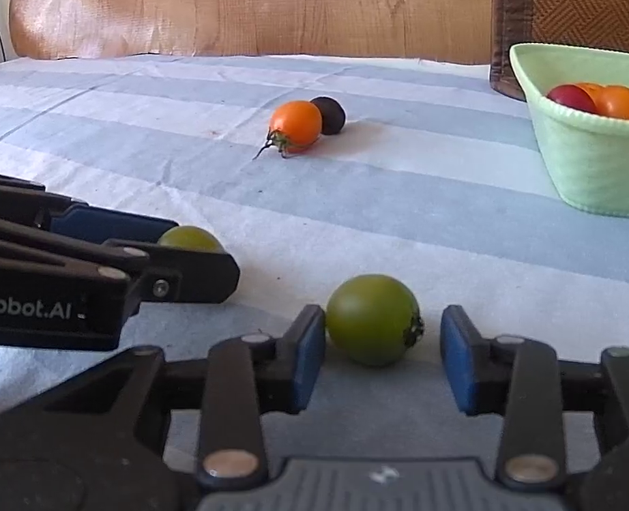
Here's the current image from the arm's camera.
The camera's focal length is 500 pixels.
**Question:** So how far away from us is point (541, 59) in this picture?
a) 31.4 centimeters
b) 46.9 centimeters
c) 70.3 centimeters
**Answer:** a

**Question:** So how far away from us is point (39, 217) in this picture?
a) 17.9 centimeters
b) 9.8 centimeters
**Answer:** a

**Question:** So how far away from us is point (212, 177) in this picture?
a) 15.3 centimeters
b) 95.8 centimeters
c) 28.1 centimeters
d) 51.9 centimeters
**Answer:** c

**Question:** So how far away from us is point (458, 482) in this picture?
a) 10.2 centimeters
b) 5.6 centimeters
c) 18.7 centimeters
**Answer:** b

**Question:** So how far away from us is point (25, 193) in this picture?
a) 17.3 centimeters
b) 9.6 centimeters
c) 3.0 centimeters
d) 5.3 centimeters
**Answer:** a

